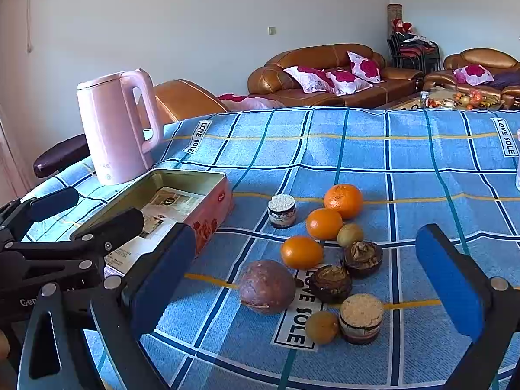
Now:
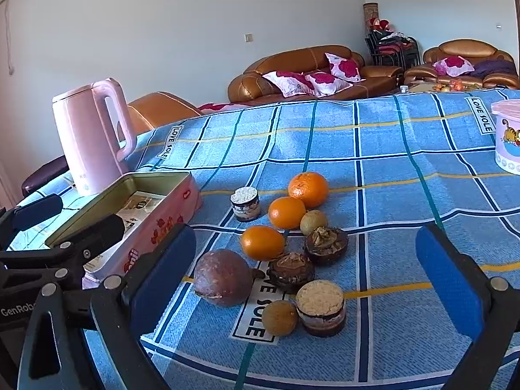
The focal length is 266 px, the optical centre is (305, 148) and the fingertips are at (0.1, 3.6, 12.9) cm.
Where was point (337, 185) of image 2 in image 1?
[369, 197]
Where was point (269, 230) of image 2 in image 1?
[309, 240]
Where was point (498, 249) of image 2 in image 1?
[514, 273]
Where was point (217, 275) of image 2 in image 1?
[265, 287]
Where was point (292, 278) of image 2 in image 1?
[334, 289]
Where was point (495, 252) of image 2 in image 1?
[512, 274]
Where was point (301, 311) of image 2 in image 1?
[346, 322]
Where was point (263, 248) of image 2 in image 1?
[303, 258]
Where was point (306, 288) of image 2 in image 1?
[350, 301]
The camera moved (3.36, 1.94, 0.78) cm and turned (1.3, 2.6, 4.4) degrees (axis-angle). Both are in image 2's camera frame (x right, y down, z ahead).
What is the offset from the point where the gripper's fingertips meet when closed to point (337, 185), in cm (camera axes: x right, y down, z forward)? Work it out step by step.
In image 1: (369, 197)
Lens distortion: too large to triangulate
Depth ~ 33.5 cm
Right of the camera = (x - centre x) * depth / focal length = (337 - 305) * 33.5 / 266 = 4.0 cm
Down from the camera = (y - centre y) * depth / focal length = (185 - 148) * 33.5 / 266 = 4.7 cm
From the fingertips = (right, down, depth) - fingertips = (4.0, 4.7, 33.5) - (0.1, 3.6, 12.9) = (3.9, 1.1, 20.6) cm
Between the fingers? no
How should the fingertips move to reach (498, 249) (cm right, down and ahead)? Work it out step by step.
In image 1: (514, 273)
Lens distortion: too large to triangulate
Depth ~ 17.1 cm
Right of the camera ~ 16.5 cm
Down from the camera ~ 8.7 cm
From the fingertips = (right, down, depth) - fingertips = (16.5, 8.7, 17.1) - (0.1, 3.6, 12.9) = (16.4, 5.1, 4.2) cm
Between the fingers? no
